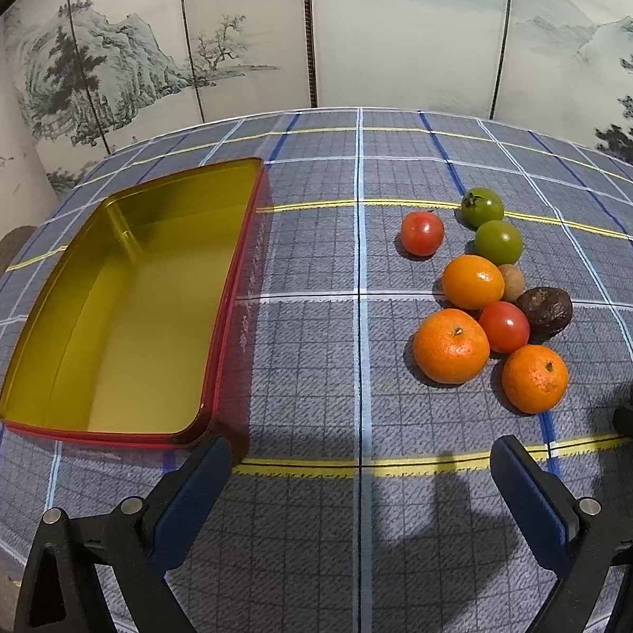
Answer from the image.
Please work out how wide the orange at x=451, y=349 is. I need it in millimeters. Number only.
39
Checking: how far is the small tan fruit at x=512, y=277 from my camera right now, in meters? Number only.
0.191
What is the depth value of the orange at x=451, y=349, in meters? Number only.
0.152
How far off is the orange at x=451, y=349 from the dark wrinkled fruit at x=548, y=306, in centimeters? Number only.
7.7
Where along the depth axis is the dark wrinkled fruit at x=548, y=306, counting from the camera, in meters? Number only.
0.172
